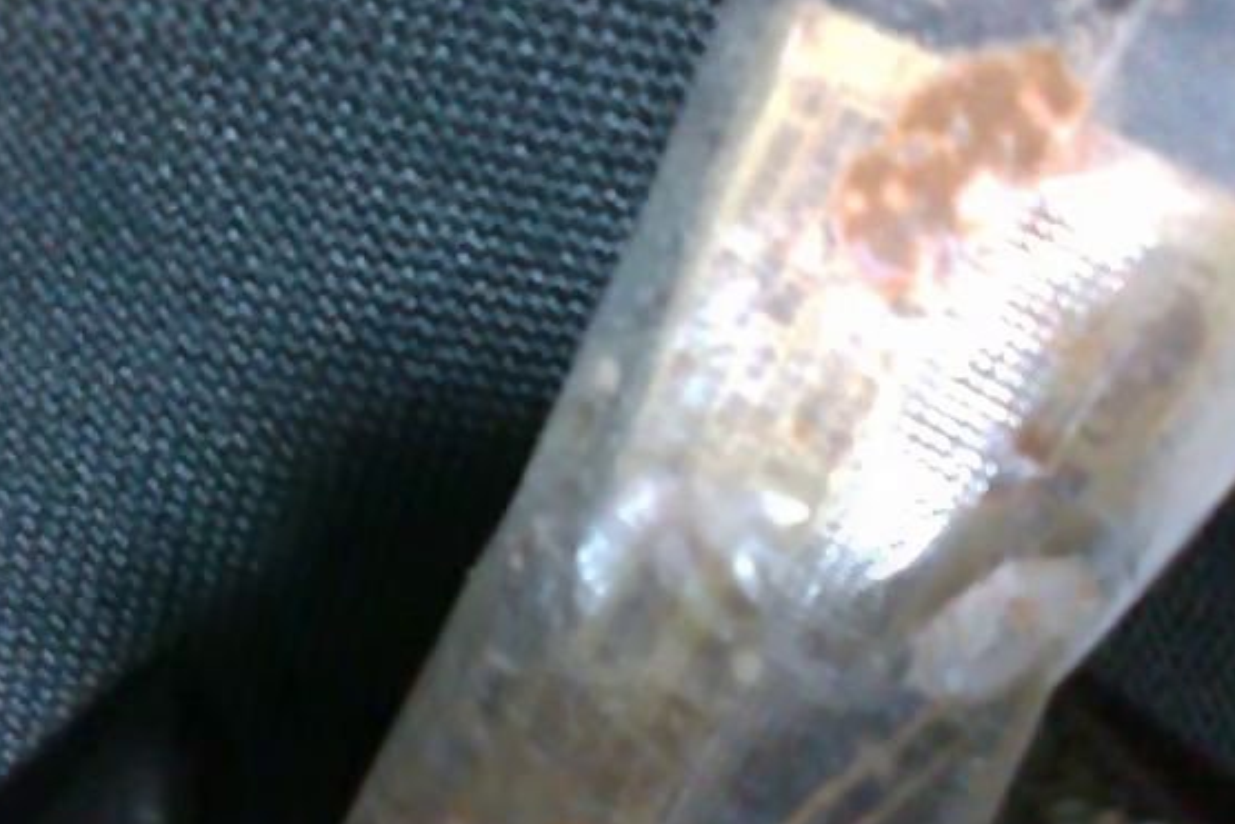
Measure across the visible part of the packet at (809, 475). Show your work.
True span ≈ 3.7 cm
Edge pixels: (575, 367), (1117, 618)
Span in pixels = √((1117 − 575)² + (618 − 367)²) = 597 px
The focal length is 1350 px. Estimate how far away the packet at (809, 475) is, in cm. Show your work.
Depth = focal length × true span / span in pixels = 1350 × 3.7 / 597 = 8.4 cm
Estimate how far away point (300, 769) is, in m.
0.12
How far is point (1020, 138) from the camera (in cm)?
7.5
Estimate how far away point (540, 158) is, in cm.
10.3
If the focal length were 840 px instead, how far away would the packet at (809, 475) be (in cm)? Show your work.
Depth = focal length × true span / span in pixels = 840 × 3.7 / 597 = 5.2 cm
